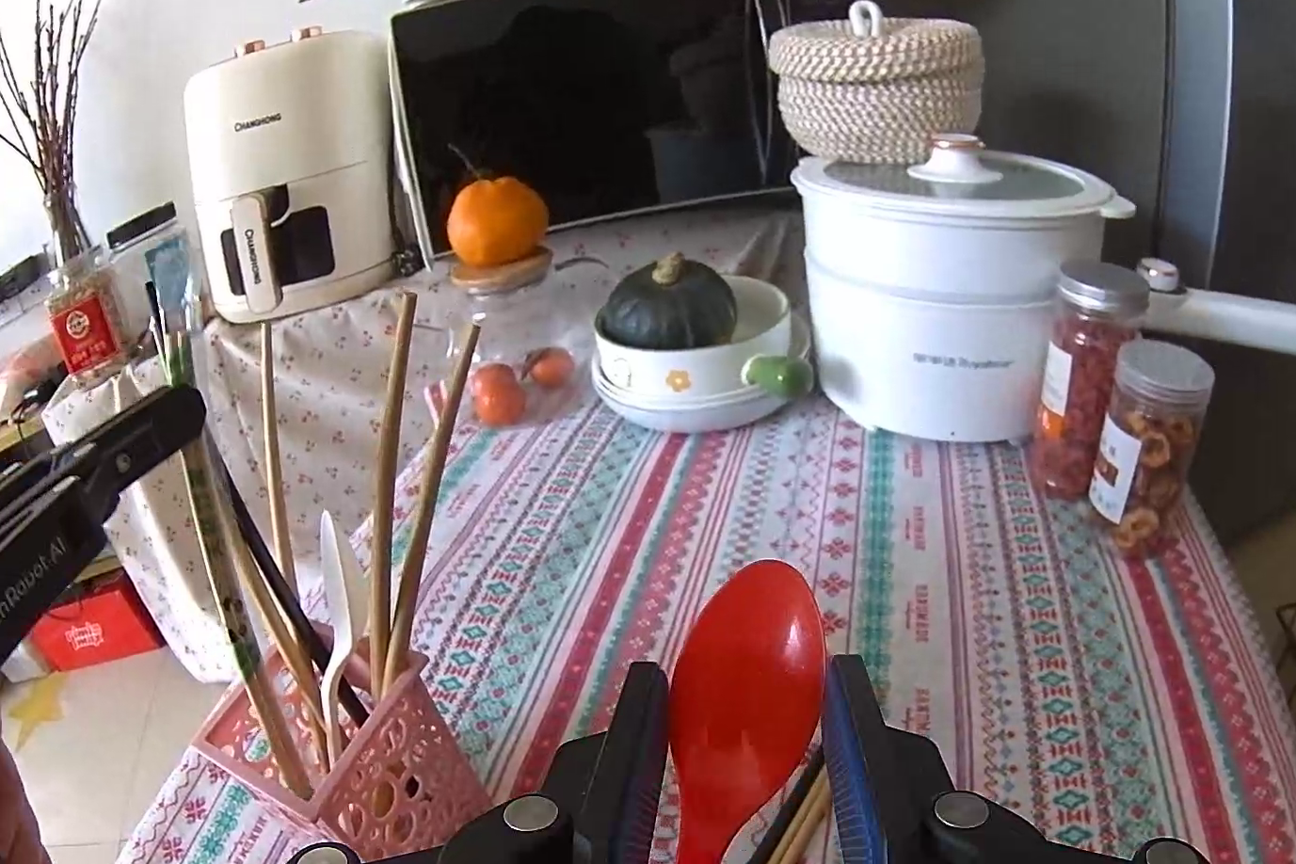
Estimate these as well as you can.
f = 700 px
Query: If x runs from the photo's left edge rightward, is the white plastic utensil @ (341, 600)'s x minus the red spoon @ (744, 694)'s x negative?
Result: yes
Query: A pointer held at the dark squash @ (669, 298) should indicate the white plastic utensil @ (341, 600). Which way in the image does it aim horizontally, right or left?
Result: left
Query: To look directly at the white electric pot @ (932, 309), should a person sharing the camera's viewpoint turn right or left?
Result: right
Query: In a selfie-style mirrored version of this photo, is the white electric pot @ (932, 309) on the right side?
Result: no
Query: Were the basket @ (386, 770) exchanged with an item placed at the very middle of the picture, in which direction, left or right, would the basket @ (386, 770) be carried?
Result: right
